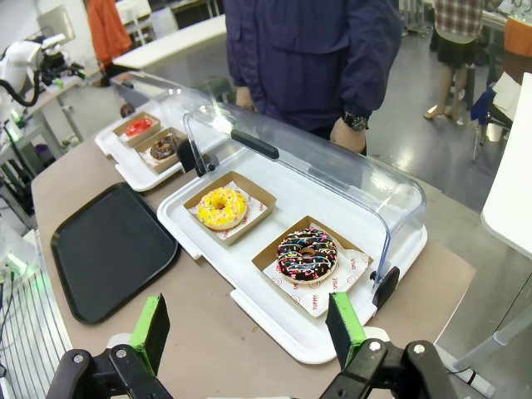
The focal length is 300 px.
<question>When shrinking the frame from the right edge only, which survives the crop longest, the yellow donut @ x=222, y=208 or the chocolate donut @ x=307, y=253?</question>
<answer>the yellow donut</answer>
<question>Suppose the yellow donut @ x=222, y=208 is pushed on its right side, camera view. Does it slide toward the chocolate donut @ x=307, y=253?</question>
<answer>no</answer>
